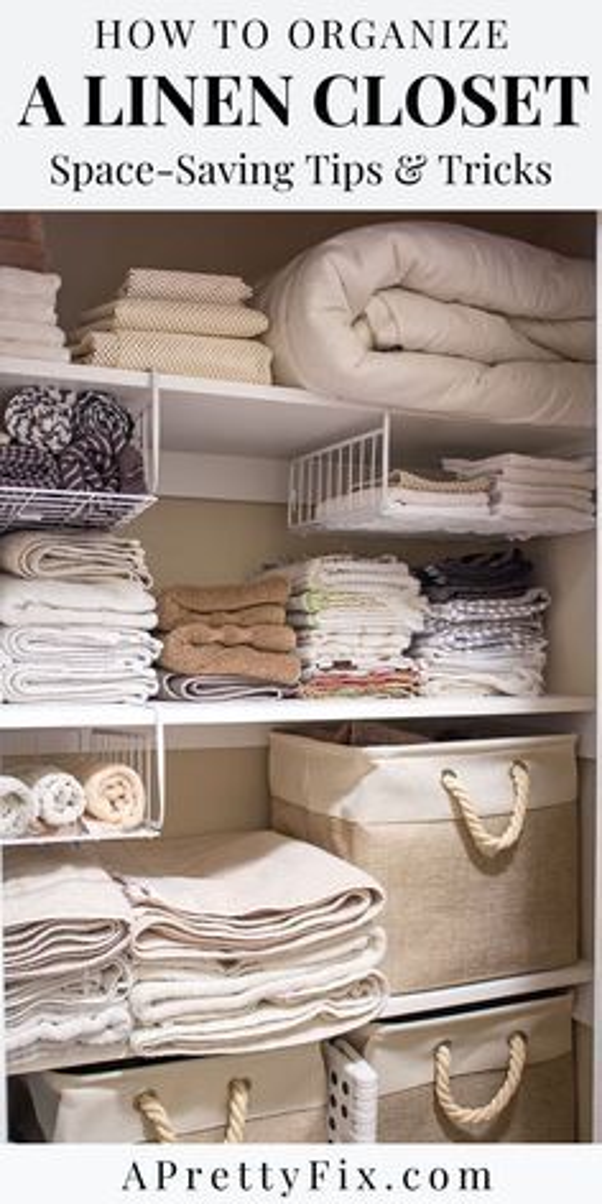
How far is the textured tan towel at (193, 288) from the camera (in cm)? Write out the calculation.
Endpoints: (122, 282), (253, 291)
Physical span: about 16.5 cm
Span in pixels = sqrt((253 - 122)^2 + (291 - 282)^2) = 131 px
Focal length: about 1100 px
Distance = focal length * physical span / span in pixels = 1100 * 16.5 / 131 = 138.5 cm
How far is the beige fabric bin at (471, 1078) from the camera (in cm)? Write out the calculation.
Endpoints: (363, 1055), (574, 1055)
Physical span: about 29.0 cm
Span in pixels = 574 - 363 = 211 px
Distance = focal length * physical span / span in pixels = 1100 * 29.0 / 211 = 151.2 cm
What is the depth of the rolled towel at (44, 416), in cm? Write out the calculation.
Endpoints: (3, 420), (73, 420)
Physical span: about 8.0 cm
Span in pixels = 73 - 3 = 70 px
Distance = focal length * physical span / span in pixels = 1100 * 8.0 / 70 = 125.7 cm
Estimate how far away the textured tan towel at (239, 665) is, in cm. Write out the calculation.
Endpoints: (161, 655), (300, 672)
Physical span: about 18.1 cm
Span in pixels = sqrt((300 - 161)^2 + (672 - 655)^2) = 140 px
Distance = focal length * physical span / span in pixels = 1100 * 18.1 / 140 = 142.2 cm
